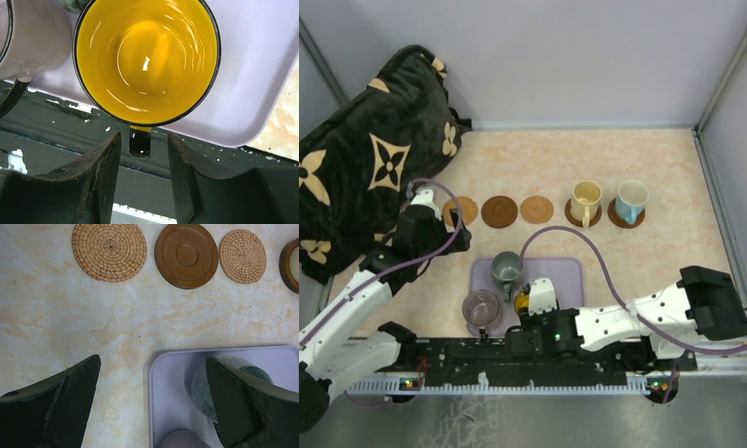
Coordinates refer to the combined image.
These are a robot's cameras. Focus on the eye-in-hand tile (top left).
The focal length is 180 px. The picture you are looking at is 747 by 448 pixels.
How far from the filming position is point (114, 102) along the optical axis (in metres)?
0.126

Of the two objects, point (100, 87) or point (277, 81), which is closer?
point (100, 87)

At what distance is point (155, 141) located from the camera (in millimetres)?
211

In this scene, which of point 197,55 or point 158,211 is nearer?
point 197,55

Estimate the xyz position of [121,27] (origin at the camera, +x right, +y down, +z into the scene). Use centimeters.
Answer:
(-2.1, -6.2, 13.3)

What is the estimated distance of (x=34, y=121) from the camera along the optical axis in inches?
8.30

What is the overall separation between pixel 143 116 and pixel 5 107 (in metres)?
0.139

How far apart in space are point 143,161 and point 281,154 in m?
0.161

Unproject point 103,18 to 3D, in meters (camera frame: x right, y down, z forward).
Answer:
(-0.029, -0.060, 0.114)

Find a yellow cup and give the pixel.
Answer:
(147, 56)

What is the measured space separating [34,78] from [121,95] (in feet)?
0.406

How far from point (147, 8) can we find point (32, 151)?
8.05 inches

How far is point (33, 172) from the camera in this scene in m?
0.223

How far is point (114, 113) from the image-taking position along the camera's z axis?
4.70 inches

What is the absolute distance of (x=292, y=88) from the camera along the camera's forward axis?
0.633ft

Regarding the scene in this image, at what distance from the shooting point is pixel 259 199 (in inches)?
1.48

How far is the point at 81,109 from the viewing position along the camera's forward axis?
0.678 ft

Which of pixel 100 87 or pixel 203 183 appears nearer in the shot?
pixel 203 183
